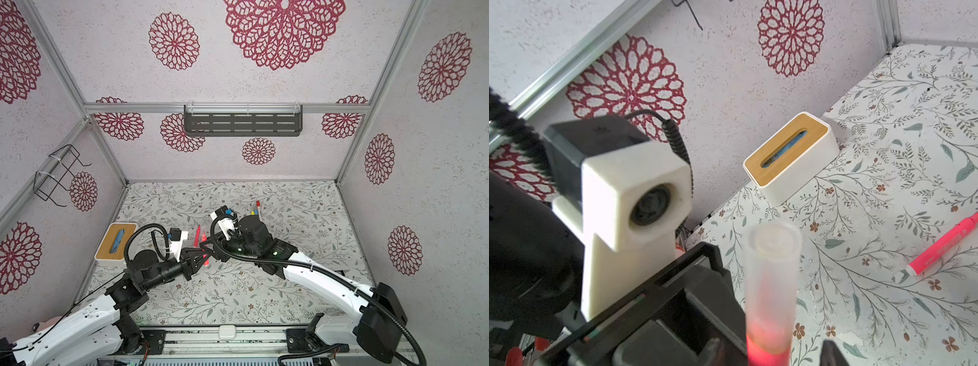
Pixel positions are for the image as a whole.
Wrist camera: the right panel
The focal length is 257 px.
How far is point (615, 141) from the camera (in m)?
0.094
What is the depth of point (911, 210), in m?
0.380
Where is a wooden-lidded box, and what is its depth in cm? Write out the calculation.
Pixel: (807, 172)
Opposite edges: (756, 187), (829, 125)
Apparent span = √((829 − 756)² + (187 − 125)²) = 96 px
Real span ≈ 18.0 cm
Distance = focal length × real span / apparent span = 257 × 18.0 / 96 = 48.2 cm
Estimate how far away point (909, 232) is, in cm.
36.4
